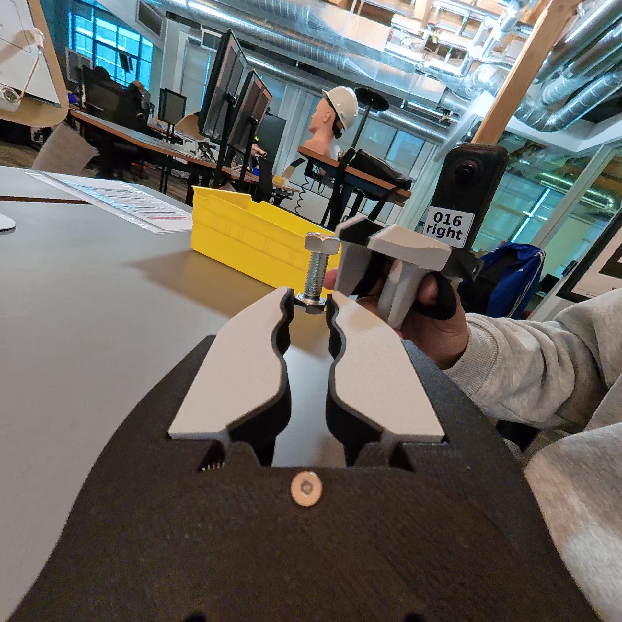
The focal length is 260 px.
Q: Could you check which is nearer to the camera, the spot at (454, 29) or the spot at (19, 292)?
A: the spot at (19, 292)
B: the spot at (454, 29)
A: A: the spot at (19, 292)
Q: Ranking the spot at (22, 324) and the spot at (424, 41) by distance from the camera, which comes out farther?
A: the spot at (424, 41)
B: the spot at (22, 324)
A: A: the spot at (424, 41)
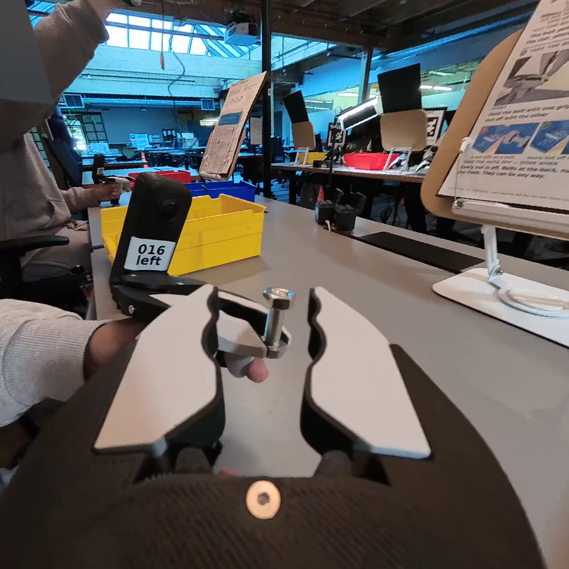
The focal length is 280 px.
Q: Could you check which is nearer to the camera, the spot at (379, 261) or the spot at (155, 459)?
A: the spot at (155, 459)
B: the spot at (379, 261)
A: A: the spot at (155, 459)
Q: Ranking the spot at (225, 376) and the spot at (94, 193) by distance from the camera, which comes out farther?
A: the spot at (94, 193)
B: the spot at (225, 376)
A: A: the spot at (94, 193)
